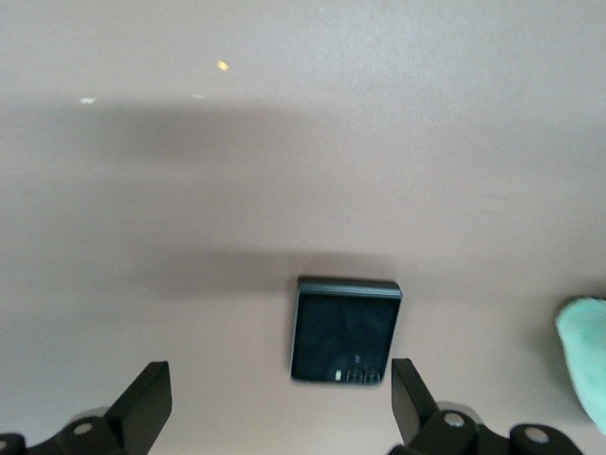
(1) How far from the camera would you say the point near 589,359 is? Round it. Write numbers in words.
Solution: Twenty-five centimetres.
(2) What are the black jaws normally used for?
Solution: They are used for gripping and picking up objects.
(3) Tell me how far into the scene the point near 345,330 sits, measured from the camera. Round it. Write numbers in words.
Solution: Twenty-six centimetres.
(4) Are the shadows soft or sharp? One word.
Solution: Soft
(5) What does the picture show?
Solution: A small dark rectangular object with a glossy face sits on a plain pale surface, with black gripper fingers at the bottom and part of a mint-green item at the right edge.
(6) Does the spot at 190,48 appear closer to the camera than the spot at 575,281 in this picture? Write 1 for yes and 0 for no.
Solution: 1
